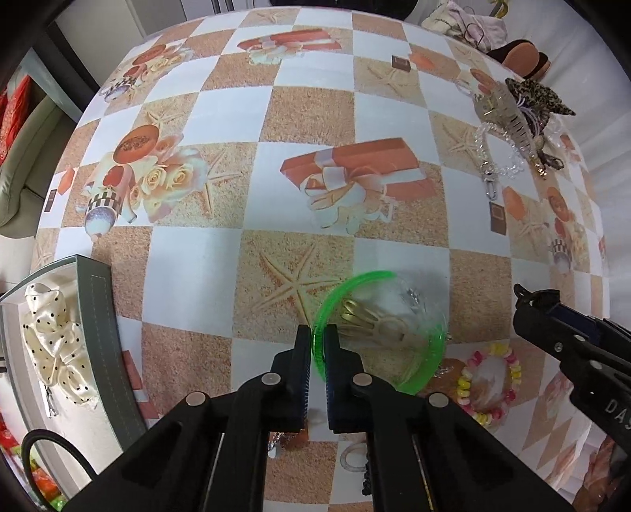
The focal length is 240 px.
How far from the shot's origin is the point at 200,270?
0.441 feet

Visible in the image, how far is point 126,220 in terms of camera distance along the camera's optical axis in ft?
0.44

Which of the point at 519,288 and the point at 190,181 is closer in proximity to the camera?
the point at 519,288

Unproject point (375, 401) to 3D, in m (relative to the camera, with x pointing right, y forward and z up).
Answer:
(0.018, 0.067, -0.041)

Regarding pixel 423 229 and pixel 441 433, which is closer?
pixel 441 433

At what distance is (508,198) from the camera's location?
158 mm

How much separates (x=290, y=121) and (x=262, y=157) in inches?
1.45

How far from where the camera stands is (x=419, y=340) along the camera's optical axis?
13.6 cm

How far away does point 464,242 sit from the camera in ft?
0.49

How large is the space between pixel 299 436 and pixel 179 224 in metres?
0.15

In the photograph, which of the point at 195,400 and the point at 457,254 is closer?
the point at 195,400

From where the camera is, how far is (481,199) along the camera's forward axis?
0.508ft

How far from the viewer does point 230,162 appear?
0.14 m

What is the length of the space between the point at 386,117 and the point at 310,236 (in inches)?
4.59

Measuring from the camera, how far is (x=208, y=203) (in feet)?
0.46

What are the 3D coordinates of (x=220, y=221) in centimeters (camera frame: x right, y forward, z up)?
(-6.0, 13.9, 2.9)

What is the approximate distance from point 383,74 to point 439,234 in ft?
0.53
